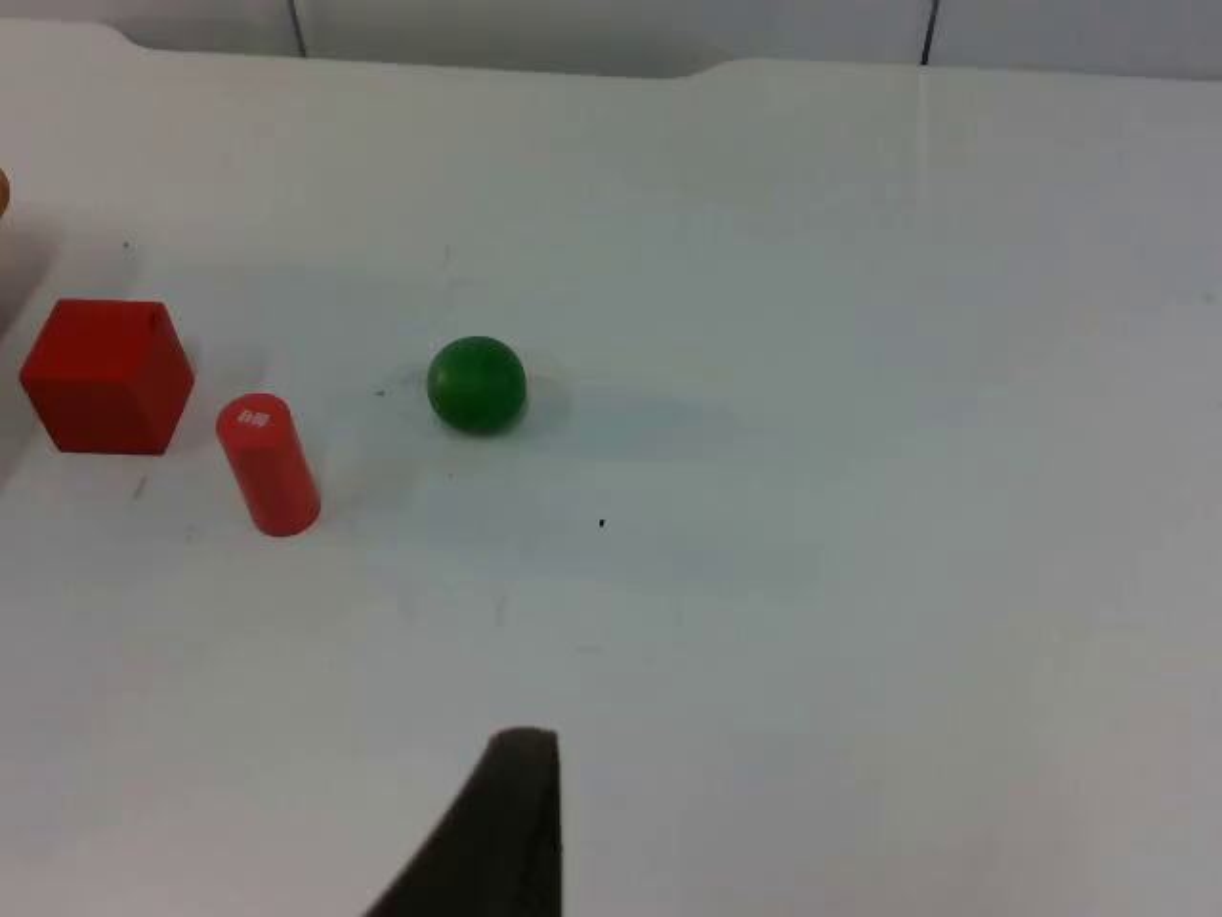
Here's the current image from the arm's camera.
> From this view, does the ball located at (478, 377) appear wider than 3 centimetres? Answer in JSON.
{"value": true}
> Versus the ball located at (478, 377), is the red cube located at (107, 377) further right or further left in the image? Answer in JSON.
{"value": "left"}
